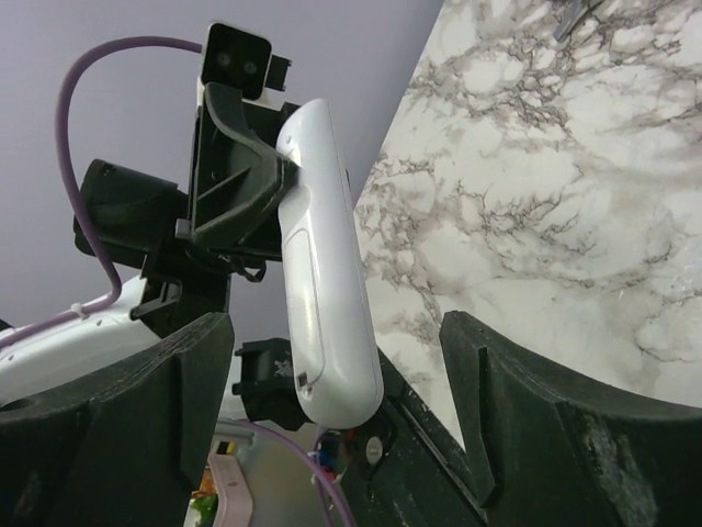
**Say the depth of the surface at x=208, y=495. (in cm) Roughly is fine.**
approximately 73 cm

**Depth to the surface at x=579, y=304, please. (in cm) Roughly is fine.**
approximately 32 cm

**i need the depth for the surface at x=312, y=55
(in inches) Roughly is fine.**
approximately 26 in

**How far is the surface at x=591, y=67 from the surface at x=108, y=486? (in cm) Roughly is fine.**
approximately 44 cm

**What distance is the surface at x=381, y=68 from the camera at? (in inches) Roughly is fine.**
approximately 28 in

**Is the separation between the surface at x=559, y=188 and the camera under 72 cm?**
yes

